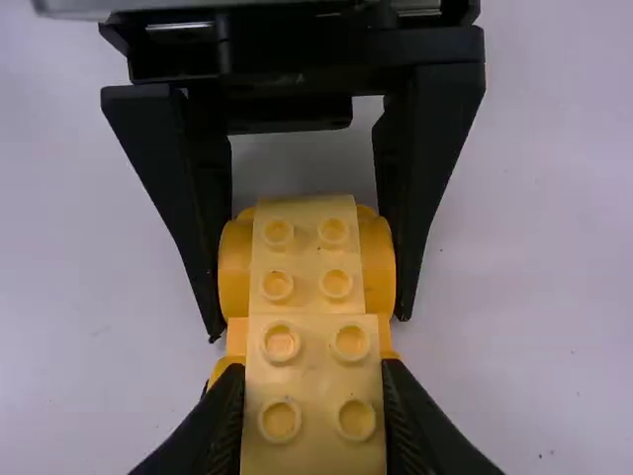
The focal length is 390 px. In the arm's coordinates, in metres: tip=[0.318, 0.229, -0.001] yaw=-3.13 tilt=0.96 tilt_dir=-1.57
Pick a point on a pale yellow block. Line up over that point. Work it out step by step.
Pale yellow block: pixel (313, 411)
Where the gripper would land: (320, 384)
Error right in the image: about -0.002 m
Error up in the image: about -0.007 m
Image right, in the arm's axes = (cos(yaw), sin(yaw)) = (cos(-3.13), sin(-3.13)) = (-1.000, -0.012)
Image up, in the arm's axes = (-sin(yaw), cos(yaw)) = (0.012, -1.000)
Move = error right * image right + error up * image up = -0.002 * (-1.000, -0.012) + (-0.007) * (0.012, -1.000) = (0.002, 0.007) m
Goal = tip + move = (0.318, 0.229) + (0.002, 0.007) = (0.320, 0.236) m
Distance to move = sqrt(0.002^2 + 0.007^2) = 0.007 m
Lined up to begin with (within 0.02 m)? 0.007 < 0.02, so yes
